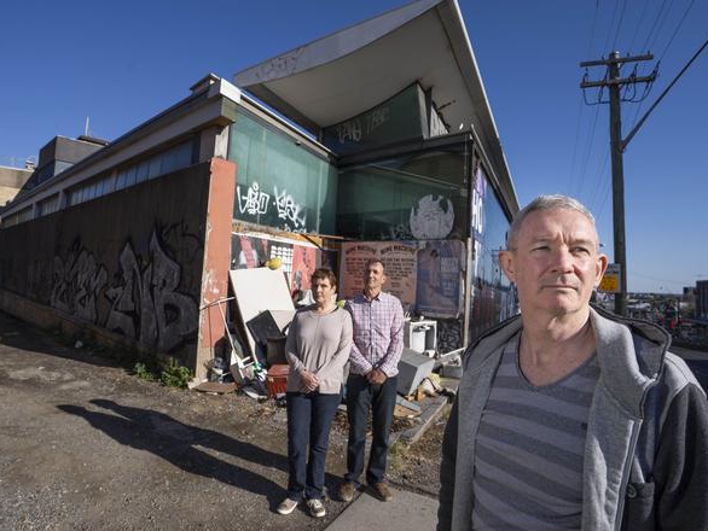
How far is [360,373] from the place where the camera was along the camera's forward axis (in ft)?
11.8

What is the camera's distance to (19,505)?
3169mm

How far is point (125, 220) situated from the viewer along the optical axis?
8.93 metres

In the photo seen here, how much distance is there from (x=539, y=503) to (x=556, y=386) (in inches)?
14.3

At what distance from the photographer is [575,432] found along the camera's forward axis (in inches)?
45.7

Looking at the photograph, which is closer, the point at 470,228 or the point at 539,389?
the point at 539,389

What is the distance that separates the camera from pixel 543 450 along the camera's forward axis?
3.98 feet

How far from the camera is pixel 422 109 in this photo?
11513mm

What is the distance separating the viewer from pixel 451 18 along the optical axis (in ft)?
30.1

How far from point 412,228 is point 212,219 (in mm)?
4994

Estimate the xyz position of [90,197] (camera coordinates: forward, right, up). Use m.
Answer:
(11.99, -8.50, 2.21)

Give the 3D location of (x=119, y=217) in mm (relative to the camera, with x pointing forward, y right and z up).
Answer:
(9179, -5780, 1183)

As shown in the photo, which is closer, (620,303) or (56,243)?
(620,303)

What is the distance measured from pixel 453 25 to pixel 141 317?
10.1 metres

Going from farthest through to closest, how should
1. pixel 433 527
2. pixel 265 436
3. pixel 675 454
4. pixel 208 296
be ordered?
pixel 208 296 → pixel 265 436 → pixel 433 527 → pixel 675 454

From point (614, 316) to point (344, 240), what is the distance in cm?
930

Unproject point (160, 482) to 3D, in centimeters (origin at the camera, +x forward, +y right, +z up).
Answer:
(361, -184, -205)

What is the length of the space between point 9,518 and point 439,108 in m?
13.6

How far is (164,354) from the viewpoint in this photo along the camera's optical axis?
7.08m

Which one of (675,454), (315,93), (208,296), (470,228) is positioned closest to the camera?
(675,454)

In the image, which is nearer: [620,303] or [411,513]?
[411,513]

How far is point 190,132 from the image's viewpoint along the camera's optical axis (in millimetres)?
7749

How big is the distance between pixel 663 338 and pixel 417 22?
33.7ft
